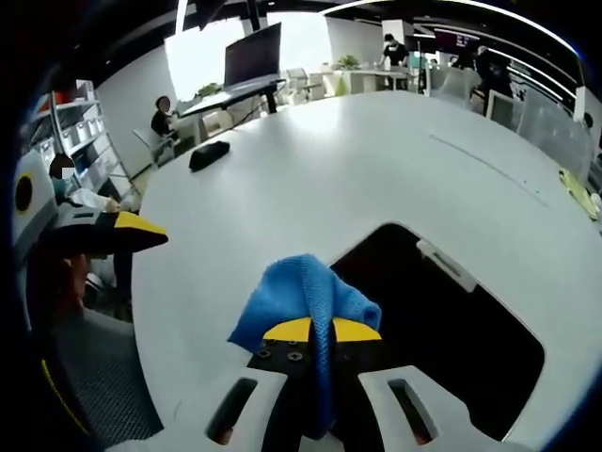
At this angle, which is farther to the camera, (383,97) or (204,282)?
(383,97)

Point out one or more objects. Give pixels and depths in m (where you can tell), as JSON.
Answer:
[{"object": "mirror", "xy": [452, 325]}, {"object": "blue cleaning cloth", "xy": [296, 297], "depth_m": 0.124}]

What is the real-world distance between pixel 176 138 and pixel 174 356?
2.817m

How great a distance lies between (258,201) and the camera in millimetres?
238

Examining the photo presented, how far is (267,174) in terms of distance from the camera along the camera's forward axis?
11.10 inches

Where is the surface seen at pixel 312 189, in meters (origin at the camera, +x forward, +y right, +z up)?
(0.240, -0.001, 0.050)

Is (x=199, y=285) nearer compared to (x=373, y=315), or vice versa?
(x=373, y=315)

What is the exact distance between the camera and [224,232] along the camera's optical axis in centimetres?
21.1

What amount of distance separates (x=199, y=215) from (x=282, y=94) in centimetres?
467.9

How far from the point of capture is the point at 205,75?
255.4 centimetres

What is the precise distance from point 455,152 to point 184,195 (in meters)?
0.498

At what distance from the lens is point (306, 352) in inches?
2.90

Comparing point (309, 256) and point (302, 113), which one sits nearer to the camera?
point (309, 256)

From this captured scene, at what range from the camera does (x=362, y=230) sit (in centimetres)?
18.7

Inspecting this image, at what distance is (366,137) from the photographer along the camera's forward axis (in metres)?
0.335

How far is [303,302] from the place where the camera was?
0.394 ft

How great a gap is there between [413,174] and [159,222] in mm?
389

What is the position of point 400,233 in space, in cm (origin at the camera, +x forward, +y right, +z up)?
(17.2, 8.0, -0.2)
